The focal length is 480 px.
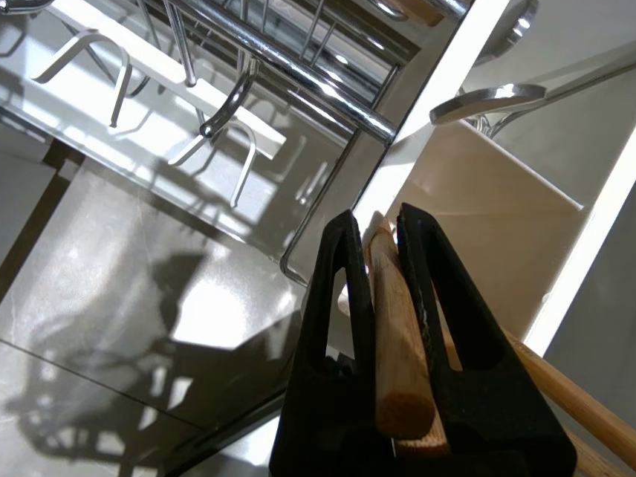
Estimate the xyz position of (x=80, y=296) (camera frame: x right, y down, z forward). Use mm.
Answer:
(-343, 84, 717)

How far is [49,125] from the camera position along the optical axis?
51.9 cm

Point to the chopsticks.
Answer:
(394, 329)

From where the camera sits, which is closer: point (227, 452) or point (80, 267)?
point (227, 452)

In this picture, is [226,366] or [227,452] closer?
[227,452]

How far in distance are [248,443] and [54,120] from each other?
0.38m

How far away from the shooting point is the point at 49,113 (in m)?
0.52

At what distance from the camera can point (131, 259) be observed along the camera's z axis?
0.72m

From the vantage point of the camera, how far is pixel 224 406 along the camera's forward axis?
0.74 m

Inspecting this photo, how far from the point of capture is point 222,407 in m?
0.74

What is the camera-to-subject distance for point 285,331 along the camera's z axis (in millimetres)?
750

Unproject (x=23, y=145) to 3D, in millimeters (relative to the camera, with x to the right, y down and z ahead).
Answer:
(-316, -100, 539)

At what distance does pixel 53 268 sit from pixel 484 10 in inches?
28.51

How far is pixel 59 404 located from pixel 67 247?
226 mm

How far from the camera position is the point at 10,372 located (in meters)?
0.70

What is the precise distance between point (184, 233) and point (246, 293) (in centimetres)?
12.6

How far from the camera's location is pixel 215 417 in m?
0.74
